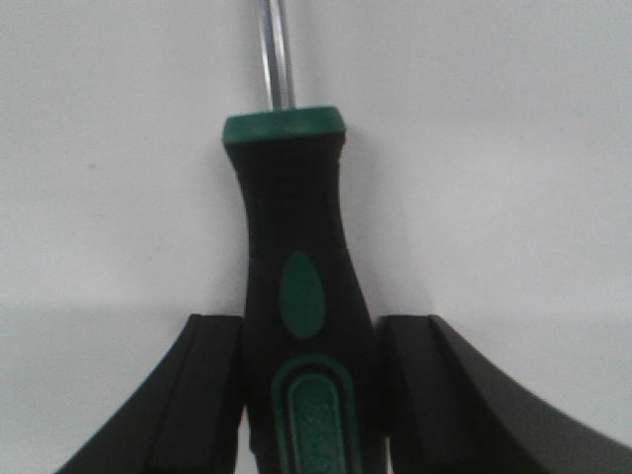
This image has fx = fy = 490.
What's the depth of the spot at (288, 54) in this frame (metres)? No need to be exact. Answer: Close to 0.11 metres.
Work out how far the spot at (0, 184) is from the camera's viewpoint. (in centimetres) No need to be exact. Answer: The depth is 12 centimetres.
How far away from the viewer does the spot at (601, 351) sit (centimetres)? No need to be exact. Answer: Roughly 13 centimetres from the viewpoint.
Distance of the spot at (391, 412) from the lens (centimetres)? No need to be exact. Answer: Looks like 10 centimetres.
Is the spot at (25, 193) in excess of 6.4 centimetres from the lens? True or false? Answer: True.
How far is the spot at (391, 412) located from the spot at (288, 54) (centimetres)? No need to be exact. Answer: Just about 8 centimetres.
